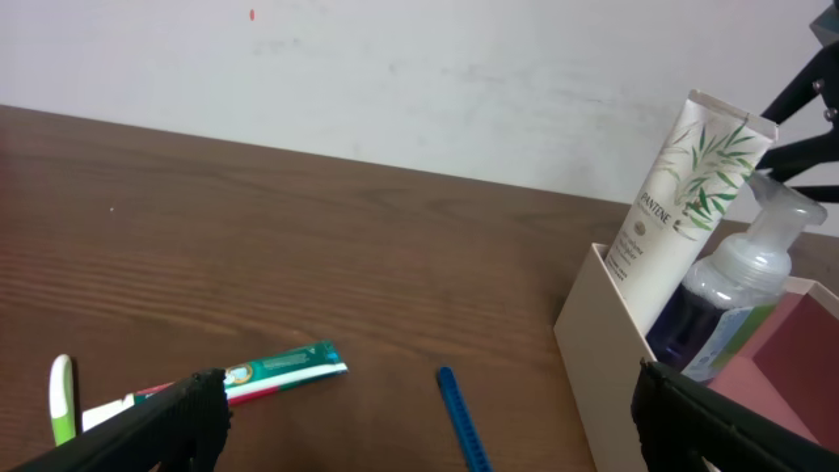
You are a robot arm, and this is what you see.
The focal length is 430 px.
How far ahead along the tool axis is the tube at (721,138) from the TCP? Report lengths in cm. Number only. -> 16.4
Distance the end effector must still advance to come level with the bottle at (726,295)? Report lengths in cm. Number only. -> 16.3
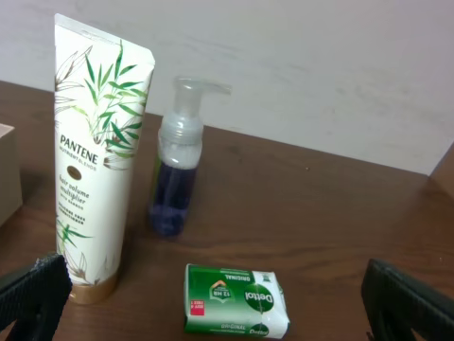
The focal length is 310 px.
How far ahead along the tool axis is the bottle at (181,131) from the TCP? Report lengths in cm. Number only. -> 20.8
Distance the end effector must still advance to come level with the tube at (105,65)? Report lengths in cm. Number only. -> 10.1
